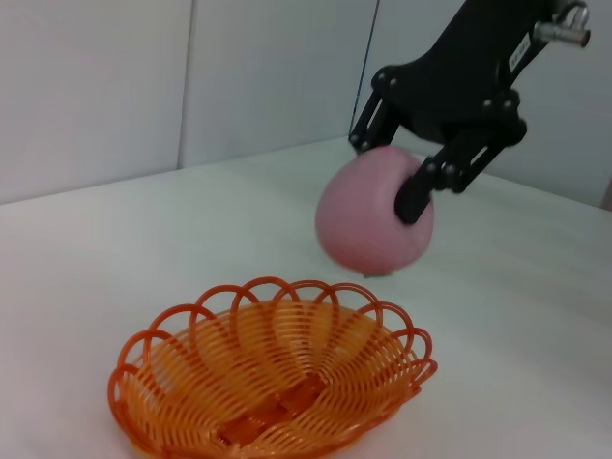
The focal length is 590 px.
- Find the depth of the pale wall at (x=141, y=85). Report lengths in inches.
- 21.3in
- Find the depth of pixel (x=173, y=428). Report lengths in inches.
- 10.5in
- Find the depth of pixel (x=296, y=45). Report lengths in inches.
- 28.1in
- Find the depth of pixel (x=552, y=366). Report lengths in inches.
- 15.3in
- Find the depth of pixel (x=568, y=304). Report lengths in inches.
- 19.0in
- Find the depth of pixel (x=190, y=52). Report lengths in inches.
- 22.6in
